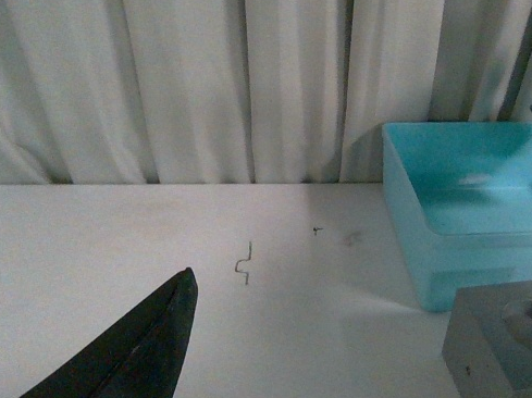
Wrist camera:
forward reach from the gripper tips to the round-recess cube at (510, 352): 11.9 cm
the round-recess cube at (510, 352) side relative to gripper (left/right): right
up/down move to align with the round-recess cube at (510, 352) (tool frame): down: 17.7 cm
